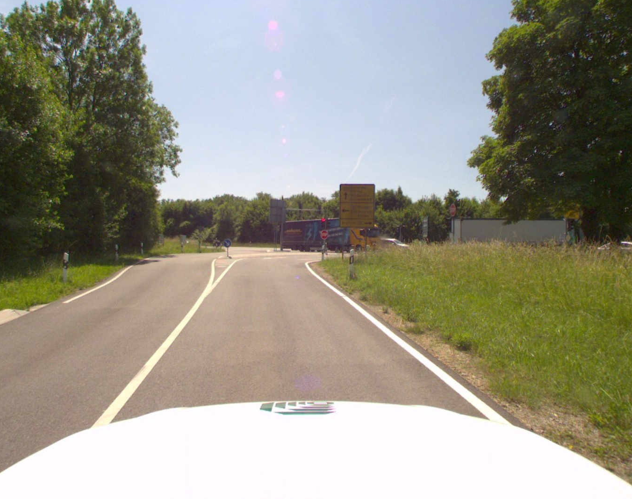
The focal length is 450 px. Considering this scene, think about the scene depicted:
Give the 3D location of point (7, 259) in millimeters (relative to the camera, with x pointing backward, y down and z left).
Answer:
(-17165, 372, 12184)

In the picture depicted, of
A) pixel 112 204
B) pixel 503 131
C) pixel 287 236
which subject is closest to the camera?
pixel 503 131

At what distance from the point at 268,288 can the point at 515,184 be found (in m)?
13.1

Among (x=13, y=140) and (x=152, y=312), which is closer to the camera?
(x=152, y=312)

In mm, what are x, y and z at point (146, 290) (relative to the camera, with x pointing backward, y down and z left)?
(-12246, 1110, 4685)

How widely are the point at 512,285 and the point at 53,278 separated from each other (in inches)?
481

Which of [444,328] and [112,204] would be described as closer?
[444,328]

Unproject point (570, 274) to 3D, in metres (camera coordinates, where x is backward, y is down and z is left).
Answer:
(-9.73, 0.50, -5.21)

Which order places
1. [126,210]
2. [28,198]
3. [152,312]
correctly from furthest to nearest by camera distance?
1. [126,210]
2. [28,198]
3. [152,312]

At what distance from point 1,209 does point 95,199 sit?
15.9 m

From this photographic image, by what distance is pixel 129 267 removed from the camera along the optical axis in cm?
2153

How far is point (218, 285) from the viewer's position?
13.3m

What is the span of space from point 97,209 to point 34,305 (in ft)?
69.3

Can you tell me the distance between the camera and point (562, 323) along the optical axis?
7.54 metres

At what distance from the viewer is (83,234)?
90.6 ft

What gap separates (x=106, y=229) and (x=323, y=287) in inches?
829

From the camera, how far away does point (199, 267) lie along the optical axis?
20.9 m

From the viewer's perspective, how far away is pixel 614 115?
1750 centimetres

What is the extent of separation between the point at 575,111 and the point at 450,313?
15127 mm

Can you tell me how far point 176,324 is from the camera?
24.3 ft

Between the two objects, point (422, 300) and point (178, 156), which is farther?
point (178, 156)

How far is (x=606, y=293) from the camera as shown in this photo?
8020mm

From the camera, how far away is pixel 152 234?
1712 inches
